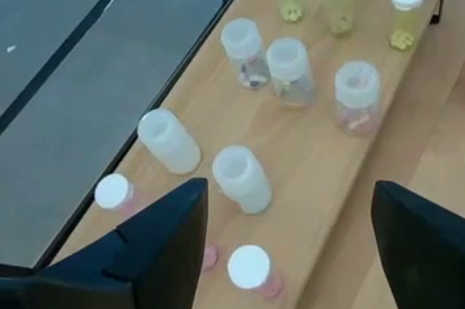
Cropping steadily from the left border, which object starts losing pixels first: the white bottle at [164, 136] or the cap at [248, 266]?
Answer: The white bottle
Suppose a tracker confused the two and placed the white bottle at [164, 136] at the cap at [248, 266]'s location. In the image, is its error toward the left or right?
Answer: Right
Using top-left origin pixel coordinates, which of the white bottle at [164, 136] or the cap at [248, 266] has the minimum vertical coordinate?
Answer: The white bottle
